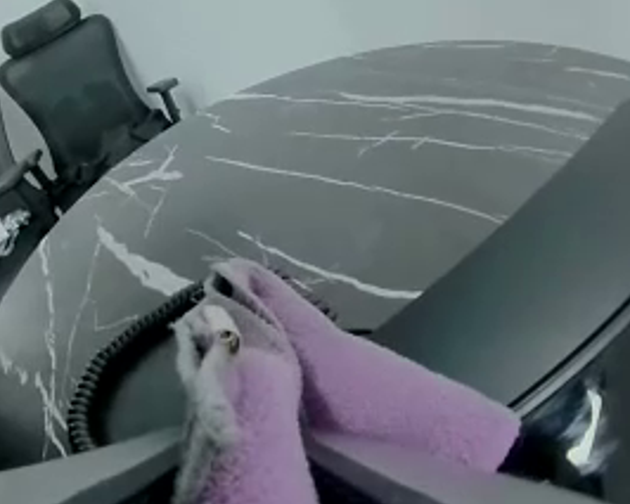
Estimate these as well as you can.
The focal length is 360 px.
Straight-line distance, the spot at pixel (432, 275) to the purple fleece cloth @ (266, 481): fifteen centimetres.
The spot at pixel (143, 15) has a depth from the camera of one hundred six centimetres.
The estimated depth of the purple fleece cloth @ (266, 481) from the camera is seven centimetres.
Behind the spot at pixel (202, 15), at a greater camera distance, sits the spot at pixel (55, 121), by twenty centimetres.
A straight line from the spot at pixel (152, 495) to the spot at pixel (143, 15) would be one hundred forty-eight centimetres long.
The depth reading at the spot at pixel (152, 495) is seven centimetres.
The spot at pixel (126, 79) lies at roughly one hundred twenty-six centimetres from the camera.
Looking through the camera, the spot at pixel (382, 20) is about sixty-eight centimetres away.
